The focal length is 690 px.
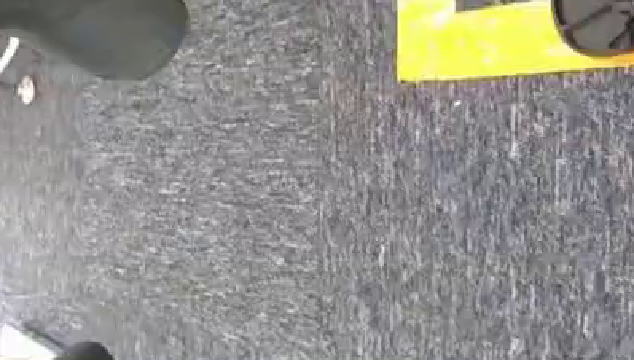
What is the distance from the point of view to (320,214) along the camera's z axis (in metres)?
0.603

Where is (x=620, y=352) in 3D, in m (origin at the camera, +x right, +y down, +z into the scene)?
(0.189, 0.111, 0.476)

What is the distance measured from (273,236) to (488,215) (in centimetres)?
19.8

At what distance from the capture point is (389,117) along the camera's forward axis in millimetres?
564

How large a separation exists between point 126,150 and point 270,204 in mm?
213

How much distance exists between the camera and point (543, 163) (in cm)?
49.8

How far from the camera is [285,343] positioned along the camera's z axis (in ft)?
2.046

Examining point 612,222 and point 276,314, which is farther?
point 276,314

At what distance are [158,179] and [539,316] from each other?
39.9 centimetres

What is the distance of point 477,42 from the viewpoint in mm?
520

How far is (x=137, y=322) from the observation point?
741 millimetres

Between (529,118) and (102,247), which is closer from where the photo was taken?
(529,118)

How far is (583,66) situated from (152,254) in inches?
17.77

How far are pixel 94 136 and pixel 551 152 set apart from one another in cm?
50.6

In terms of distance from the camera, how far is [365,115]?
577 mm

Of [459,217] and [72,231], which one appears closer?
[459,217]

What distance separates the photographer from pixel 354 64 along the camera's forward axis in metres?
0.580

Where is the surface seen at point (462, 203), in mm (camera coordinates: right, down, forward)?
(102, 17, 530)

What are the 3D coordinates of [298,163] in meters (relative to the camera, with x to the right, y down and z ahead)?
(-0.019, -0.014, 0.616)

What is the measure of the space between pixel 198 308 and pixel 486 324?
29.2cm

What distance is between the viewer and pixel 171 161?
71.0cm
